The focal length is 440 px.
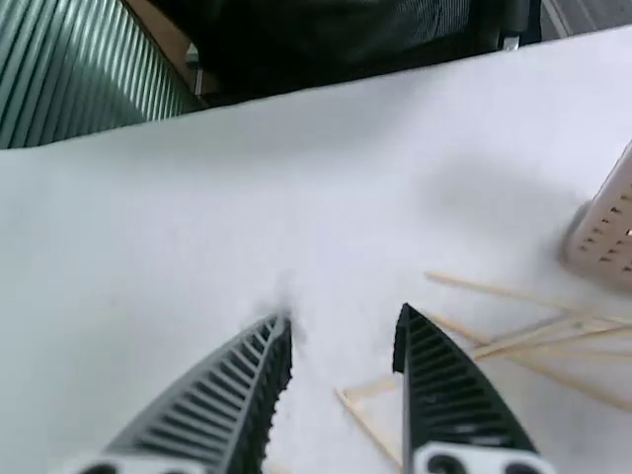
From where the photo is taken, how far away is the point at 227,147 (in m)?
0.489

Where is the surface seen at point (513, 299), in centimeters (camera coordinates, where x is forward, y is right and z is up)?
(35.6, 15.8, -4.9)

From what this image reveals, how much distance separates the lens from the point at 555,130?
413mm

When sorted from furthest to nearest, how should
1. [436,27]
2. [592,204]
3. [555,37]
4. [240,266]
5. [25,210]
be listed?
[555,37]
[436,27]
[25,210]
[240,266]
[592,204]

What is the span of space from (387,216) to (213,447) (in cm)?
34.5

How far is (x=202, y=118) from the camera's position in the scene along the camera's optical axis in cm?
51.7

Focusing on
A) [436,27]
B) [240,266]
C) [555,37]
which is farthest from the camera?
[555,37]

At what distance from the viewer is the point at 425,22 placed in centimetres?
62.4

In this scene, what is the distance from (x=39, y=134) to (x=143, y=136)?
13.77 inches

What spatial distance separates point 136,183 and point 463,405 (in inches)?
18.57

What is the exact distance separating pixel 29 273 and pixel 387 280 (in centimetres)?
37.3

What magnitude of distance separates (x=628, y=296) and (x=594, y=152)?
0.436 ft

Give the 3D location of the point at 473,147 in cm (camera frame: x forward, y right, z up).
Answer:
(42.3, 14.9, 8.5)

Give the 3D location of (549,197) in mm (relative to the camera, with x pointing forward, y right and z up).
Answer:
(387, 202, 35)

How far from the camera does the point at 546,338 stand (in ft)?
1.115

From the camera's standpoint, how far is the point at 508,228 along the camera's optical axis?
0.383 metres

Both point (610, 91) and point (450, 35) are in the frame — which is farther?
point (450, 35)

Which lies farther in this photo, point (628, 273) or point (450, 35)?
point (450, 35)

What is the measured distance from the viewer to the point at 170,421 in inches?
3.42

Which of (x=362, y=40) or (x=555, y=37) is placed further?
(x=555, y=37)

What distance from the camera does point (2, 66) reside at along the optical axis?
705 mm

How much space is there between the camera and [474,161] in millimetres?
417

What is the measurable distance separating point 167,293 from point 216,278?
0.162 feet
